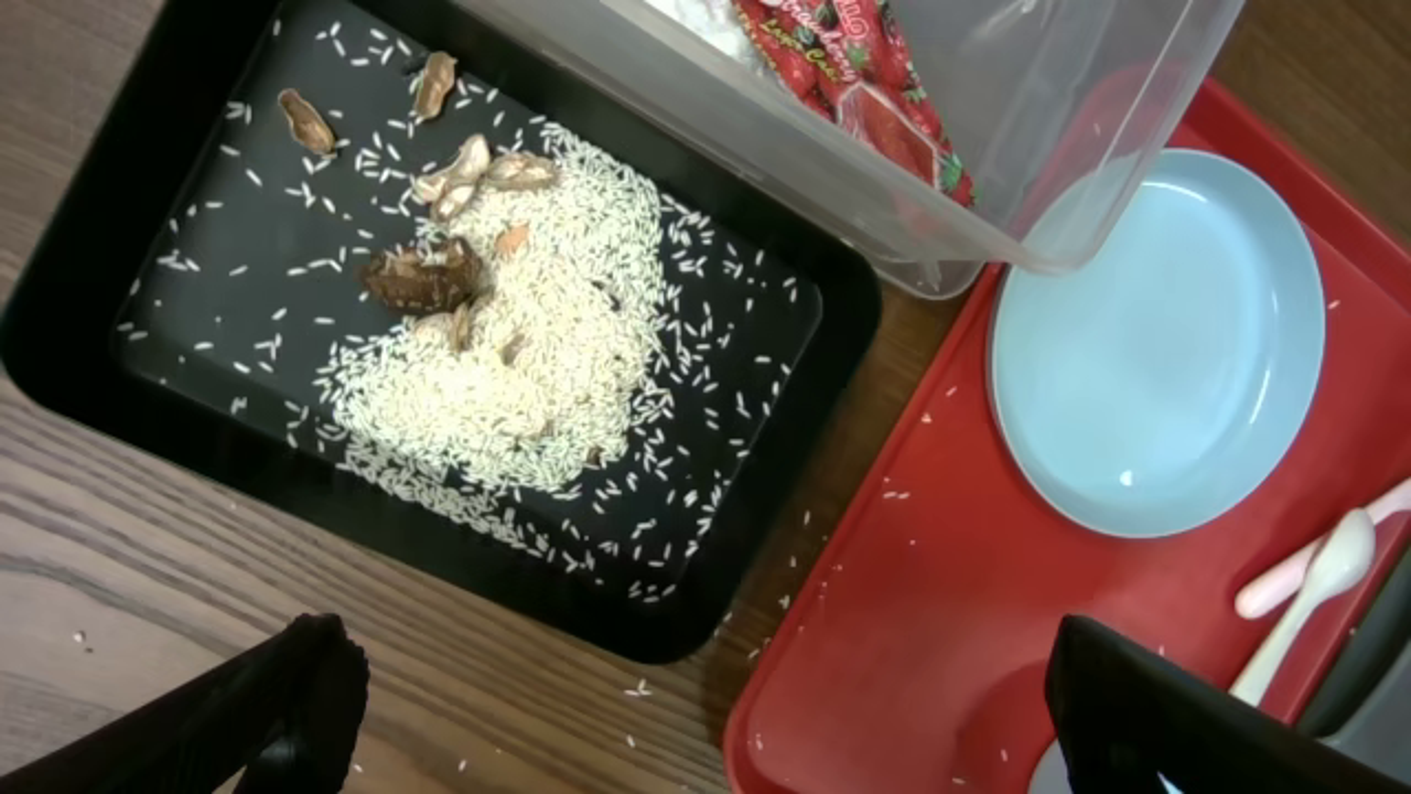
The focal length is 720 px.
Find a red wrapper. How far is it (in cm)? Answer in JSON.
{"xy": [849, 80], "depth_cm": 28.4}
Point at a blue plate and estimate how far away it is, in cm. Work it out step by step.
Position in the image: (1158, 342)
Opposite edges: (1020, 466), (1308, 244)
Apparent span = √((1308 − 1020)² + (466 − 244)²) = 364 px
True span ≈ 18.3 cm
Depth = focal length × true span / apparent span = 720 × 18.3 / 364 = 36.2 cm
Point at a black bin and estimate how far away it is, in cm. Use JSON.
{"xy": [728, 530], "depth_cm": 31.9}
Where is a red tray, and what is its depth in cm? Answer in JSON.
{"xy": [927, 576], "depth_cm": 35.3}
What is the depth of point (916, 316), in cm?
33.7
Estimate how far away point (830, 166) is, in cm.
23.1
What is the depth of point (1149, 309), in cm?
35.7
